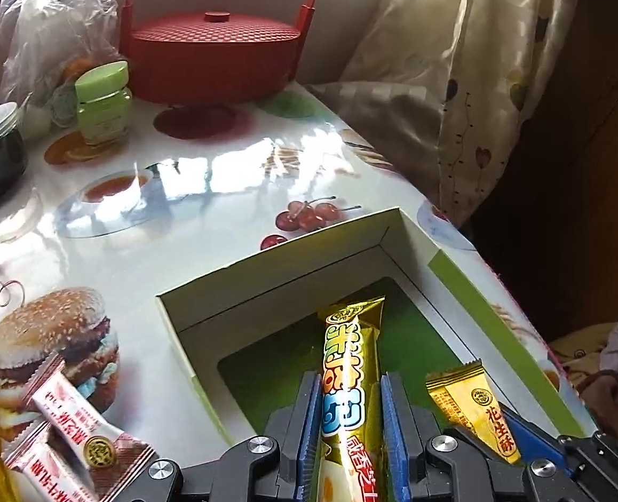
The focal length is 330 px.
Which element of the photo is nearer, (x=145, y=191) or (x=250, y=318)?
(x=250, y=318)

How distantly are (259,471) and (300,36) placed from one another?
0.426 meters

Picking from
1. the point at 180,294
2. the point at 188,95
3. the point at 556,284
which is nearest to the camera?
the point at 180,294

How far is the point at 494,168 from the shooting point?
1.815 ft

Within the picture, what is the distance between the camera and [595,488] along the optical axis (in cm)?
7.4

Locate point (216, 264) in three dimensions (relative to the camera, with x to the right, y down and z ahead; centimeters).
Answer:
(-5.3, 0.7, 18.6)

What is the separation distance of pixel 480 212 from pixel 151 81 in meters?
0.809

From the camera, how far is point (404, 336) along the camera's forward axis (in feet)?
0.580

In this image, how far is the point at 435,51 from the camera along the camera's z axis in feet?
1.754

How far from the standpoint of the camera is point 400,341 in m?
0.174

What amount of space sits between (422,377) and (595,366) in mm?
764

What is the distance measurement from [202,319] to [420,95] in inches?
21.38

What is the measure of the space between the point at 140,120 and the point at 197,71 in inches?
2.89

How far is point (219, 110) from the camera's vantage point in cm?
31.2

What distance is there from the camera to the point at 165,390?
133 millimetres

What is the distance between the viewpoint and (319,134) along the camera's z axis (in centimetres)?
31.2

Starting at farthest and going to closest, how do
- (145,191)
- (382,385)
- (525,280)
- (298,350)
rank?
(525,280) > (145,191) > (298,350) > (382,385)

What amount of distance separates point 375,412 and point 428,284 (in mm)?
112

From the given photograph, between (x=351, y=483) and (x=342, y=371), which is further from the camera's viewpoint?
(x=342, y=371)

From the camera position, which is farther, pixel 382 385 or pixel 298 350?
pixel 298 350

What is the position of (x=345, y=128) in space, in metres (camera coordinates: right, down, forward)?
(0.035, -0.133, 0.335)

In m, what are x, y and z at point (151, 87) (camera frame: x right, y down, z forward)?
(-0.171, -0.180, 0.292)

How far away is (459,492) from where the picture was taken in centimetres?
5.1
